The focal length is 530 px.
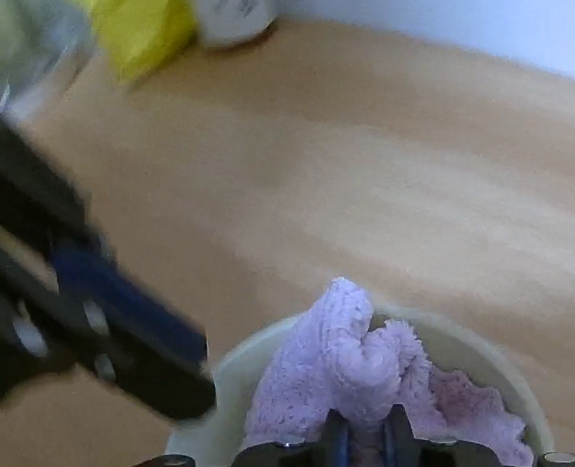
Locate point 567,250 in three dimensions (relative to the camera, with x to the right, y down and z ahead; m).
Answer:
(0.140, 0.006, 0.247)

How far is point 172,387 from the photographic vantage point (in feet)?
0.487

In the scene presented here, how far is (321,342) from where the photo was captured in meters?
0.126

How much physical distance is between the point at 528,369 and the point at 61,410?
0.231m

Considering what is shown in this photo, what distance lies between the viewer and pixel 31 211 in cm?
15.4

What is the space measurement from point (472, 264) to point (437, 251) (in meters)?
0.020

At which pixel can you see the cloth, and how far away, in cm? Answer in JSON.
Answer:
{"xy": [358, 373], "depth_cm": 11.4}

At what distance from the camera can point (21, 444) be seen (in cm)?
24.8

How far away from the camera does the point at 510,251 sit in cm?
25.5

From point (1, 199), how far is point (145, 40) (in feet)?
1.112

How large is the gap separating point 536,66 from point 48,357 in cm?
36.8

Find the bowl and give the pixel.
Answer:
[228,388]

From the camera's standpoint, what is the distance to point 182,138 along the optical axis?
38.3 cm

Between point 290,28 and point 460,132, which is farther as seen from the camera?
point 290,28

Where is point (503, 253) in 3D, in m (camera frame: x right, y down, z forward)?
(0.107, 0.009, 0.255)

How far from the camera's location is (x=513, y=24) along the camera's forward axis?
34.4cm

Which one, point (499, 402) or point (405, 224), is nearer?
point (499, 402)

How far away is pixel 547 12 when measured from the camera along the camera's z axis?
0.318 m

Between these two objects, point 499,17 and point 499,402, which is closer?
point 499,402
